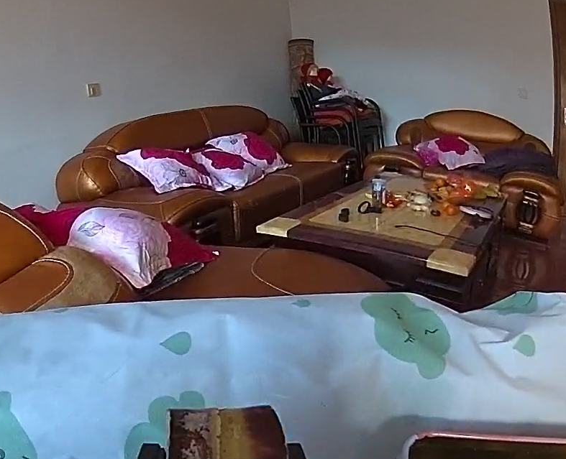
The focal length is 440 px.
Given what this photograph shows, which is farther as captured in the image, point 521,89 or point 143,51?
point 521,89

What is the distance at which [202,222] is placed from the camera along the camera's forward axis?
6.738 feet

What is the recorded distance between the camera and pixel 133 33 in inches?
108.25

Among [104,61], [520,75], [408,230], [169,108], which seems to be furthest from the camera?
[520,75]

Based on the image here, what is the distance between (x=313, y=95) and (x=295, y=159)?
971 millimetres

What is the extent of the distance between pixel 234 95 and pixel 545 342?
12.316 ft

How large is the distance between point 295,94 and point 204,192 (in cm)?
250.7

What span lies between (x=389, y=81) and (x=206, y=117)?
6.561 ft

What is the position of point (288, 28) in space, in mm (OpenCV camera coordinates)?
(122, -2172, 4388)

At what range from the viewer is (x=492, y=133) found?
340.9cm

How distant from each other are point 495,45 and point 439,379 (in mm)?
4309

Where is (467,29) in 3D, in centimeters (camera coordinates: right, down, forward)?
(175.8, -198.0, 362.4)

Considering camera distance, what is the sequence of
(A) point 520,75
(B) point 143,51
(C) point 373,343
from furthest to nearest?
(A) point 520,75 > (B) point 143,51 > (C) point 373,343

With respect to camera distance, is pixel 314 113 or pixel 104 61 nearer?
pixel 104 61

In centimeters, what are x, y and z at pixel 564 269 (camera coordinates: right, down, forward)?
(199.2, 13.6, 267.0)

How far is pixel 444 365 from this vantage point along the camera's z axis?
180 mm

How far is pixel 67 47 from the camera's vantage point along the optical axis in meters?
2.326

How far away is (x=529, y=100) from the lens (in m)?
3.532

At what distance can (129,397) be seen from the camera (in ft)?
0.572

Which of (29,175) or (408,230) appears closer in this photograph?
(408,230)

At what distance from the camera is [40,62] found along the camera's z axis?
7.151 ft

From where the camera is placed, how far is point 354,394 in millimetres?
176

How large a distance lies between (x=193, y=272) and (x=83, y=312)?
1.158 m
